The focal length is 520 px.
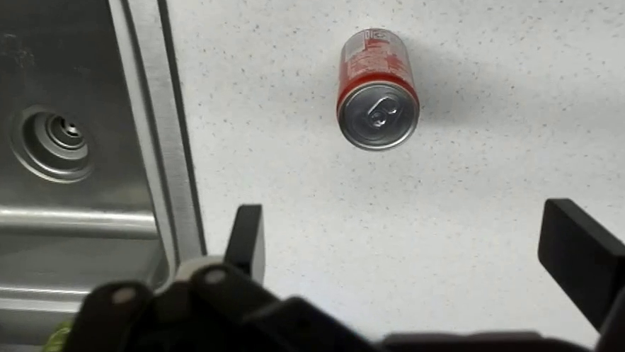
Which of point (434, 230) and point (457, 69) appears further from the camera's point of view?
point (434, 230)

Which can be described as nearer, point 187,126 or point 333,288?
point 187,126

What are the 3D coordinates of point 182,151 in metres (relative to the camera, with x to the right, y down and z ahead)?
(-0.126, -0.023, 0.500)

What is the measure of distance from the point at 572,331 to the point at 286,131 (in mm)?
410

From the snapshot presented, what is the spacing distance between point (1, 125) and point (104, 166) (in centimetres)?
13.7

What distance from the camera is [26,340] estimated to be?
27.17 inches

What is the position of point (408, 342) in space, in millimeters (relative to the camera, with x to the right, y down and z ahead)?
(18, 31, 99)

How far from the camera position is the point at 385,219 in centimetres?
53.6

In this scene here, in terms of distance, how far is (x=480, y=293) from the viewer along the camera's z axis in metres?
0.58

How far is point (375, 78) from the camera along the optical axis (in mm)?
349

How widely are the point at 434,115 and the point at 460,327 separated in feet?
0.94

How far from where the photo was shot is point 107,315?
10.1 centimetres

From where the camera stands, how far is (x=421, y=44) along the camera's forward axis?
0.43m

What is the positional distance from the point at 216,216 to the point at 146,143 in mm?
106

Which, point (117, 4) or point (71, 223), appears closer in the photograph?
point (117, 4)

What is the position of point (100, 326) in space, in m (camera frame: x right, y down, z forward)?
(-0.040, 0.029, 0.098)

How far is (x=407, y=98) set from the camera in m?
0.35

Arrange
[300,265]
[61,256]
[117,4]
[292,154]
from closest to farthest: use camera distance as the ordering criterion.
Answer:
[117,4] → [292,154] → [300,265] → [61,256]

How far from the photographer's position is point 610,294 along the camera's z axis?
0.13 meters

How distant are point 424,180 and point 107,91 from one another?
14.74 inches

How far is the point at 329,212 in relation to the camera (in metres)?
0.54

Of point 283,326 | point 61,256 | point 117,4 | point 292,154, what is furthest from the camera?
point 61,256

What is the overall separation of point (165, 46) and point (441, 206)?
0.992 ft
